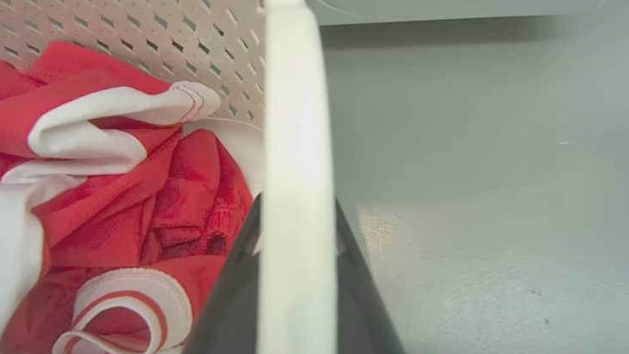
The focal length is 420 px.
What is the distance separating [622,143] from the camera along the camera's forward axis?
0.221 meters

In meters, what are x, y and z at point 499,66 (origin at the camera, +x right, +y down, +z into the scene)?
(0.107, -0.064, 0.246)

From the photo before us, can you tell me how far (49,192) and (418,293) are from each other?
0.578 ft

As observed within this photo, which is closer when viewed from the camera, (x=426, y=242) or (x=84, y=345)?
(x=84, y=345)

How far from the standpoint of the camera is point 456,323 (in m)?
0.207

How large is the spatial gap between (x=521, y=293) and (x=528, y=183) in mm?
58

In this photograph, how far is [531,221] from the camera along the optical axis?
0.218 m

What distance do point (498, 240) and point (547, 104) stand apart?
0.082 meters

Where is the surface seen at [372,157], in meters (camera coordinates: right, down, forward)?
(0.033, -0.011, 0.241)

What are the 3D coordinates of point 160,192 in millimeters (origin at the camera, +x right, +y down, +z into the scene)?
(-75, 7, 203)

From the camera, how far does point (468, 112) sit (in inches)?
9.50

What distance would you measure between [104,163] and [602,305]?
0.794ft

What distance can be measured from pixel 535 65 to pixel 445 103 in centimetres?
5.5

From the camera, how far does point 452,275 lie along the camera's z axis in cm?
21.5

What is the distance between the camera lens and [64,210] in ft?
0.560

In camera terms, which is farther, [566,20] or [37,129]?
[566,20]

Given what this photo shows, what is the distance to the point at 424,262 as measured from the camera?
0.219m

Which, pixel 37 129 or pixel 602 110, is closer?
pixel 37 129

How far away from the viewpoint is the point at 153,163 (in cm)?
19.6

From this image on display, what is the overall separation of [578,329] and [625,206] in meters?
0.067

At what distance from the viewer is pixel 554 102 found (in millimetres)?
235
